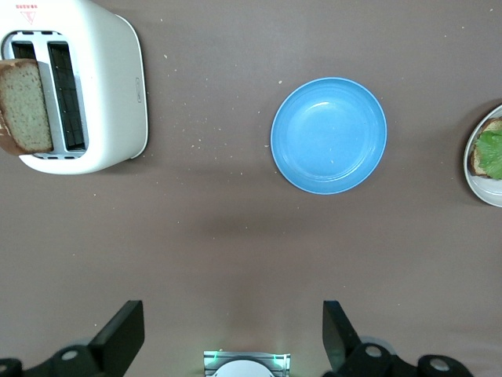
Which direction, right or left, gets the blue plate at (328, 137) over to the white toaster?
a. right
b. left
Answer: b.
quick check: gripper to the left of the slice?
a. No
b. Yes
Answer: a.
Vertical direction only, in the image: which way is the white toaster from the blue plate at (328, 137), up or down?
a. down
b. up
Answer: b.
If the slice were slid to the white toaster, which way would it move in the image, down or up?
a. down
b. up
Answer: b.
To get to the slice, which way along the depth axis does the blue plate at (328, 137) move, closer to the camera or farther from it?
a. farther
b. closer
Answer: b.
